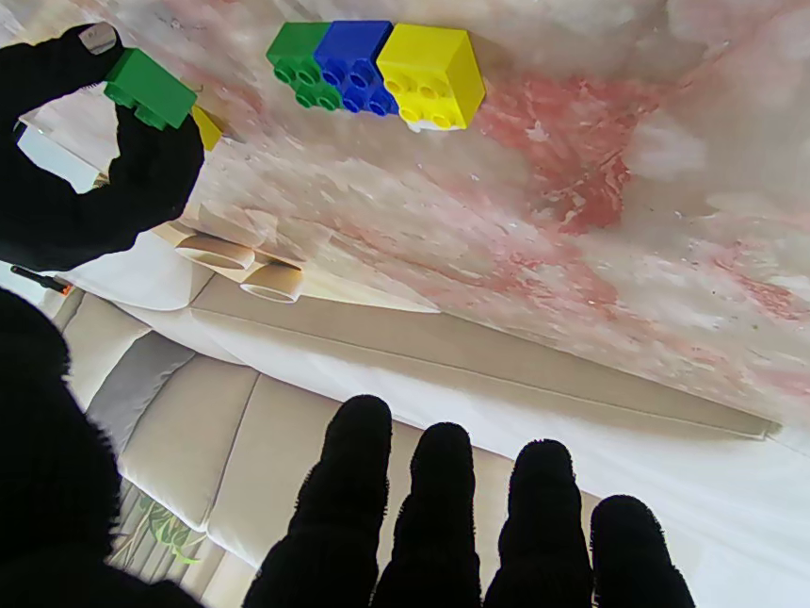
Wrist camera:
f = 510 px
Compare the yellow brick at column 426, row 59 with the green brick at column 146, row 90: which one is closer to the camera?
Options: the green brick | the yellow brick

the yellow brick

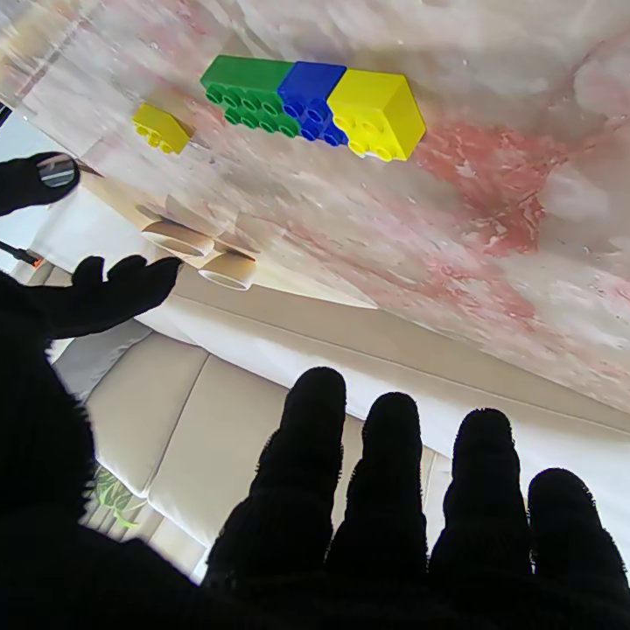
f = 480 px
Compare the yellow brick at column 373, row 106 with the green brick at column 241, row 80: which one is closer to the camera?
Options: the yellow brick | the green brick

the yellow brick

